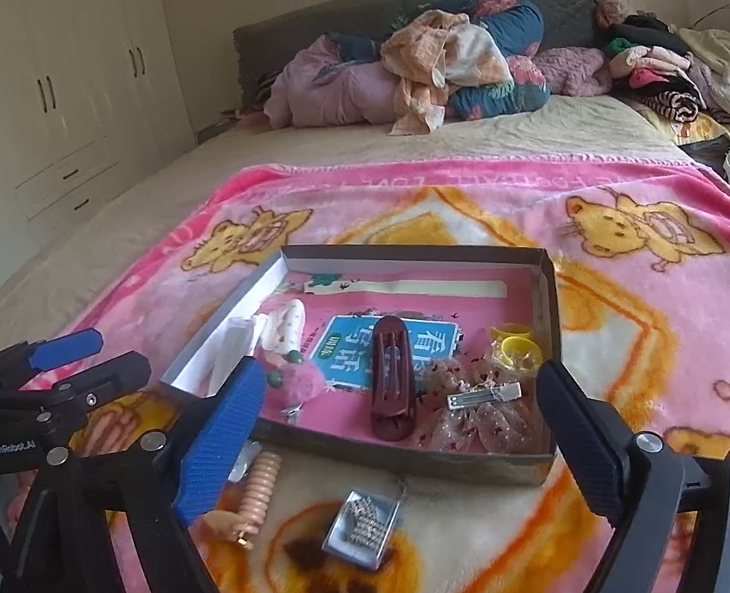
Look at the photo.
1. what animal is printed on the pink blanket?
yellow cartoon bears
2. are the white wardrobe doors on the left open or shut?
The wardrobe doors are shut.
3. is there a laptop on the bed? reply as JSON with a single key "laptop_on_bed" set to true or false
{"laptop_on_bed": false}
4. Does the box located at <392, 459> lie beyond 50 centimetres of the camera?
no
